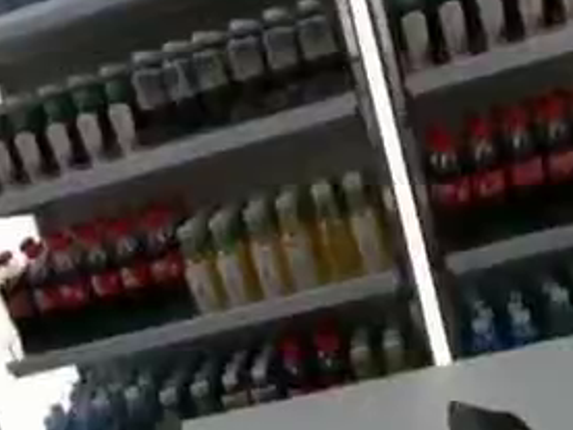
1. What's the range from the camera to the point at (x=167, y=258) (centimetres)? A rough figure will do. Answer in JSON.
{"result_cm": 145}
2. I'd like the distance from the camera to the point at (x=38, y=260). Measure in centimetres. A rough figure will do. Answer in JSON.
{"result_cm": 151}
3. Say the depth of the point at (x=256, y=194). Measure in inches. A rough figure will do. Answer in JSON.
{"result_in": 67}
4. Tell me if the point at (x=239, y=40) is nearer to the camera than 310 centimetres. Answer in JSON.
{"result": true}
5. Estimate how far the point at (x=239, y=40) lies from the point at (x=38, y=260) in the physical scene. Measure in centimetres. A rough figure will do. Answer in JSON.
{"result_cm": 64}
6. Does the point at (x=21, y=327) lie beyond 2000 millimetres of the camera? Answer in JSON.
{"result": false}
